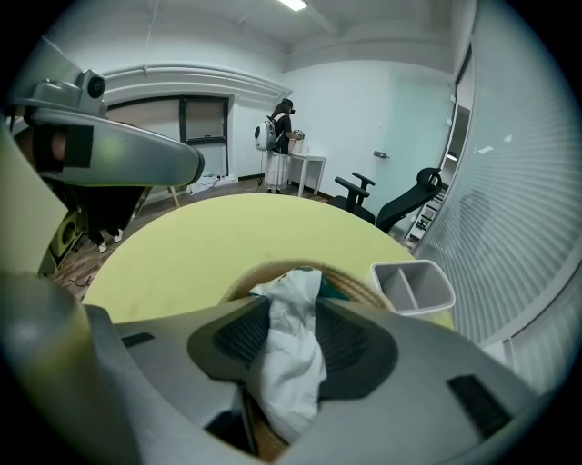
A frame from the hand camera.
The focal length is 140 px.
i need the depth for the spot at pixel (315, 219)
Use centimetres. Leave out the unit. 39.1
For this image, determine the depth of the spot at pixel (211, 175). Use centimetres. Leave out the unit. 203.8
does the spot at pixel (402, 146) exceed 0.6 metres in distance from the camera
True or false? True.
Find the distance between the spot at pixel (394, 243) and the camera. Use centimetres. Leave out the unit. 33.6
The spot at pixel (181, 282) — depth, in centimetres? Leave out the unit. 17.8
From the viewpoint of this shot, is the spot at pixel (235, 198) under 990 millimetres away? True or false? True.
